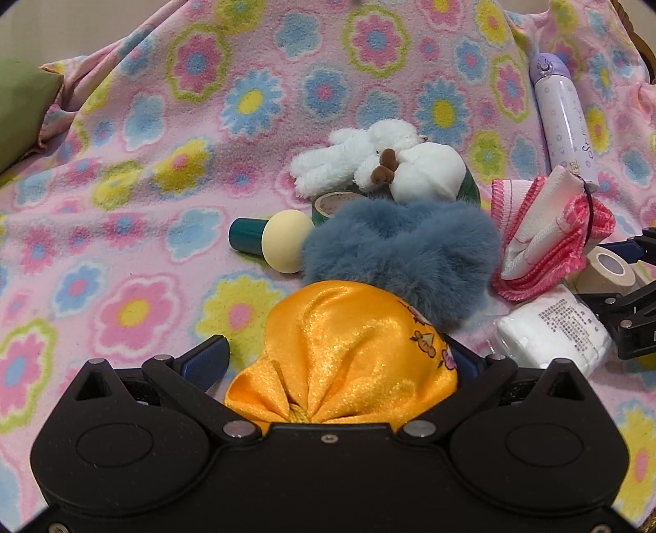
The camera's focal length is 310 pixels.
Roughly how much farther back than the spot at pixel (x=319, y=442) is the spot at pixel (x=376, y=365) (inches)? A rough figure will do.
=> 1 inch
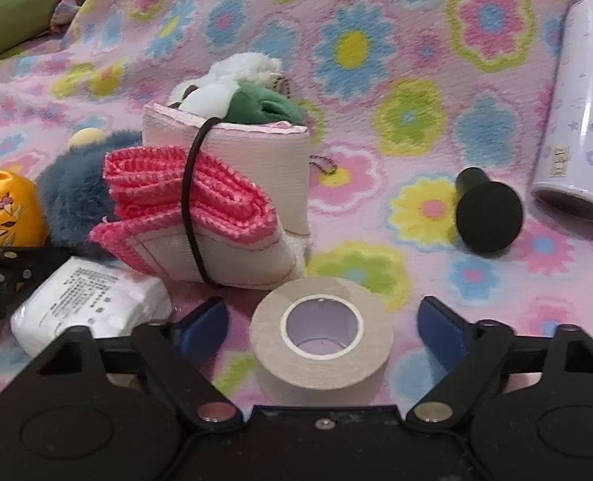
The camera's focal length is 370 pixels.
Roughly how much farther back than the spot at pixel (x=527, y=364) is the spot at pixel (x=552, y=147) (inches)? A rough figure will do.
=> 4 inches
